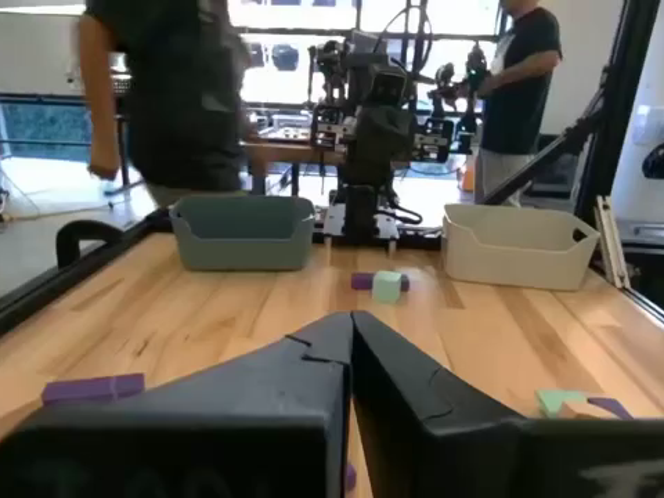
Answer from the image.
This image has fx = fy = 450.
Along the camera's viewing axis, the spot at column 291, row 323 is 19.5 inches out.
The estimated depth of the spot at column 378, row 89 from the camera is 23.3 inches.
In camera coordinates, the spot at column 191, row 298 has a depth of 21.2 inches.
